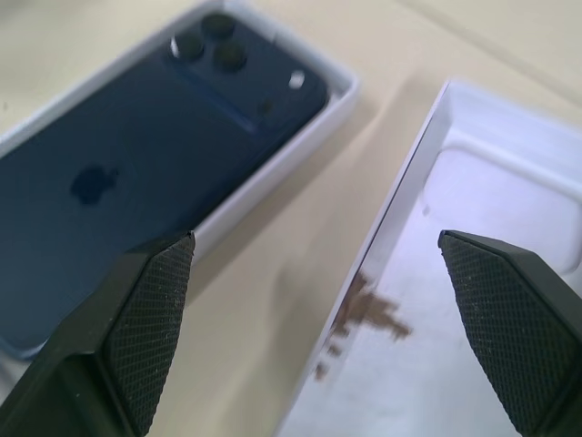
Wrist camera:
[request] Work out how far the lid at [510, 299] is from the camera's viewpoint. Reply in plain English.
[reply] Roughly 7.2cm from the viewpoint.
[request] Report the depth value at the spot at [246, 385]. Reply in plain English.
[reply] It's 13.6cm away.
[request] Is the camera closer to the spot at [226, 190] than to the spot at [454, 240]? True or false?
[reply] false
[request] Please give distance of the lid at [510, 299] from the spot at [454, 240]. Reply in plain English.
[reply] Around 2.6cm, point to point.
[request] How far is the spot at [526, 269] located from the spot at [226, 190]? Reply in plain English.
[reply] I'd say 10.8cm.
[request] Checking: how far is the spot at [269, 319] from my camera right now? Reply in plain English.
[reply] The spot at [269, 319] sits about 14.6cm away.
